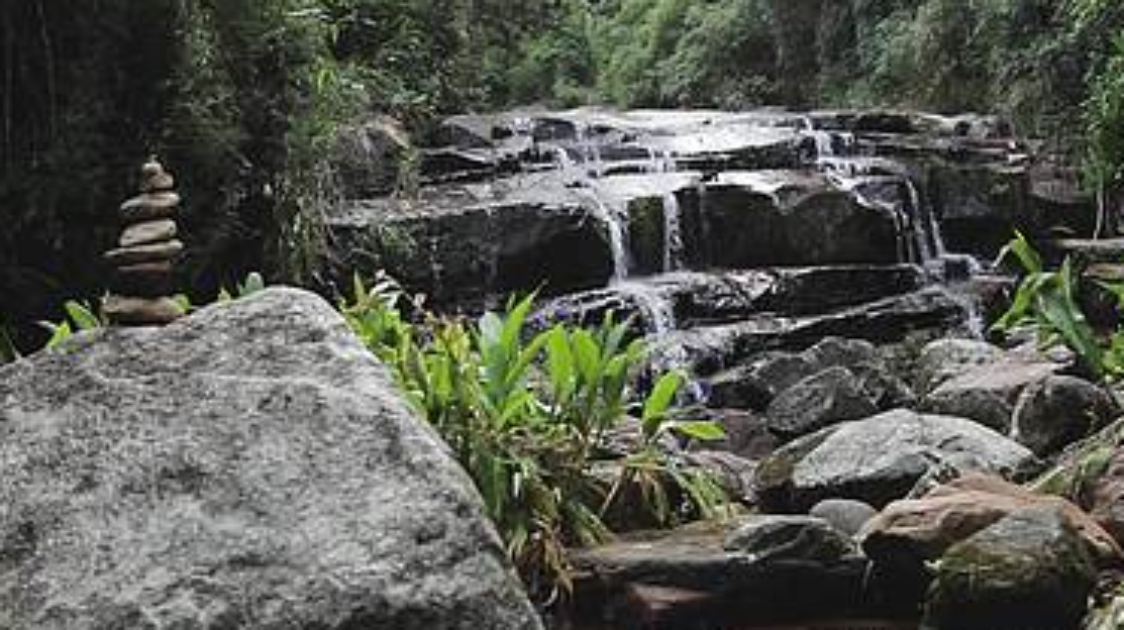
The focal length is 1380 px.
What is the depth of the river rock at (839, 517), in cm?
594.1
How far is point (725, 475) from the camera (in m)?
7.148
